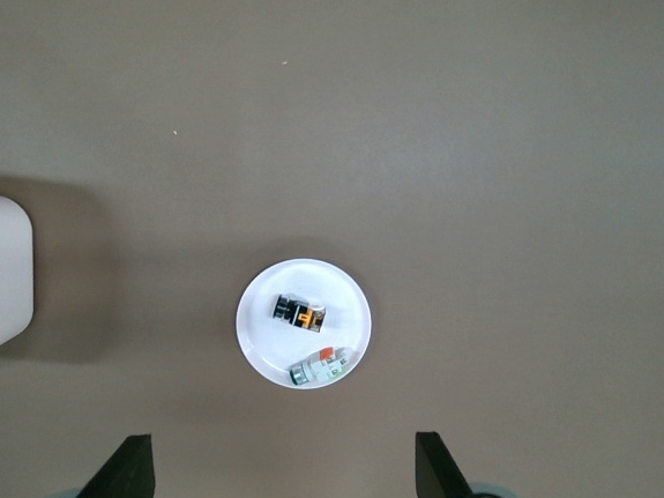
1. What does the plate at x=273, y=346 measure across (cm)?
18.7
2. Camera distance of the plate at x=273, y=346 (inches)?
25.0
